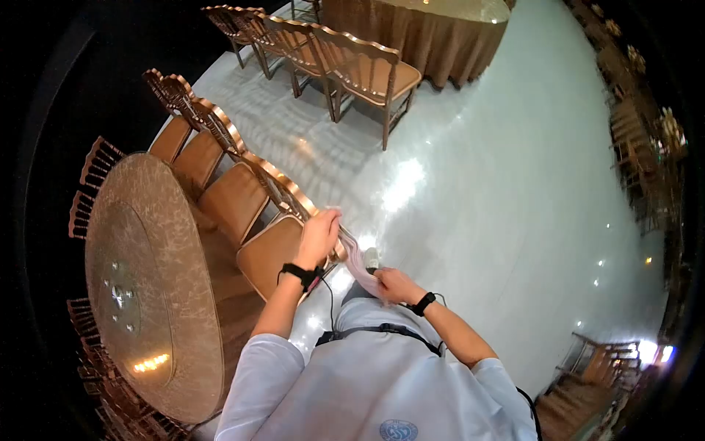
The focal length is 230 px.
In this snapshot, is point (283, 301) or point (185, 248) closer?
point (283, 301)

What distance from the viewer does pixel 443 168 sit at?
4.907 feet

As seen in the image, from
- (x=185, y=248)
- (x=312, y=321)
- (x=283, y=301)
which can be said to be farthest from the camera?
(x=312, y=321)

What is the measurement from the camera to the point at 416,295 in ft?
1.577

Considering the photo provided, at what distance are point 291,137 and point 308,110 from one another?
26.0 cm

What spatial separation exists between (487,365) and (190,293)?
92.4 cm

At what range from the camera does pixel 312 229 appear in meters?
0.459

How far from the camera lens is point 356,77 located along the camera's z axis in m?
0.987

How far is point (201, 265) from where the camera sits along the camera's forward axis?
0.662 metres

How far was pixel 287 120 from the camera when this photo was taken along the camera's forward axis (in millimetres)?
1536

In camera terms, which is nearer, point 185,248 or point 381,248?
point 185,248

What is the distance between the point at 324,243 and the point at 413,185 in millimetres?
1169

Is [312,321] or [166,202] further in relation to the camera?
[312,321]

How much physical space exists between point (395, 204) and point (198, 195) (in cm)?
124.1

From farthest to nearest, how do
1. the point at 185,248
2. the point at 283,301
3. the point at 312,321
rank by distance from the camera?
1. the point at 312,321
2. the point at 185,248
3. the point at 283,301

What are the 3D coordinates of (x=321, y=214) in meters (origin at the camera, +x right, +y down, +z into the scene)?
(-0.072, 0.007, 0.479)

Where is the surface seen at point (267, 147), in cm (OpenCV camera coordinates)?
(-63.2, -46.5, 150.3)

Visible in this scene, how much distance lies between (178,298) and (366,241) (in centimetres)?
111.5

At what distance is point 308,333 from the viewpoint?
1295 millimetres

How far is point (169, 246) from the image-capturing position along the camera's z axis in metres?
0.678

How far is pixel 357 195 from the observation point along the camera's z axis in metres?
1.486

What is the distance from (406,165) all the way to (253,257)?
1.144 metres

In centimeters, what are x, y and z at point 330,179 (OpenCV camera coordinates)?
(-16.7, -21.8, 152.1)
